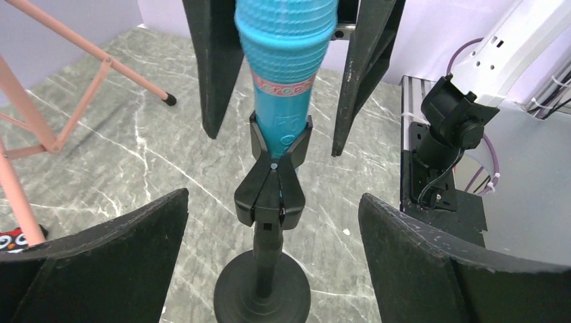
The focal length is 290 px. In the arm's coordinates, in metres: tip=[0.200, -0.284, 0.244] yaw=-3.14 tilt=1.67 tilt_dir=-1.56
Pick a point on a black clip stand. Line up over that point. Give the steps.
Black clip stand: at (262, 294)
Where the gripper would land: (272, 213)
Offset right in the image ≈ -0.005 m
Offset up in the image ≈ 0.027 m, ignoring height (the point only appears below the landing spot because of the viewpoint)
Image right, in the arm's axes = (cos(yaw), sin(yaw)) = (cos(-3.14), sin(-3.14)) = (-1.000, -0.002)
Image up, in the arm's axes = (-sin(yaw), cos(yaw)) = (0.002, -1.000)
Move = offset right * image right + offset up * image up = -0.005 * (-1.000, -0.002) + 0.027 * (0.002, -1.000) = (0.005, -0.027) m
Target = tip + move = (0.200, -0.284) + (0.005, -0.027) = (0.205, -0.311) m
Distance to move = sqrt(0.005^2 + (-0.027)^2) = 0.027 m
Lined up already (within 0.02 m)? 0.027 >= 0.02, so no
